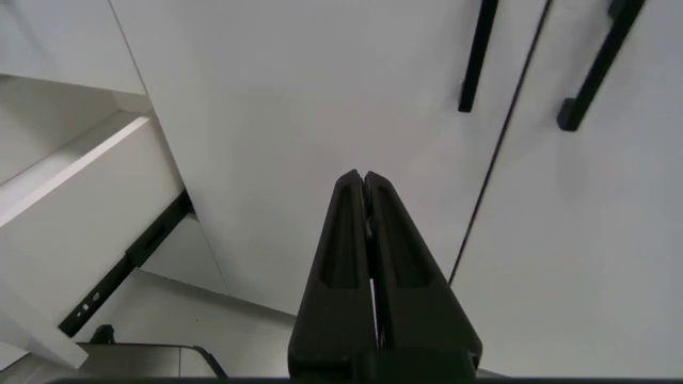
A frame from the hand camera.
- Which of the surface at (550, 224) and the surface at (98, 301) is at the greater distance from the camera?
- The surface at (98, 301) is more distant.
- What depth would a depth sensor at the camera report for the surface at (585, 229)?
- The surface at (585, 229) sits about 31.5 cm away.
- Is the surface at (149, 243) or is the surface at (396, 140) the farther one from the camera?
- The surface at (149, 243) is farther.
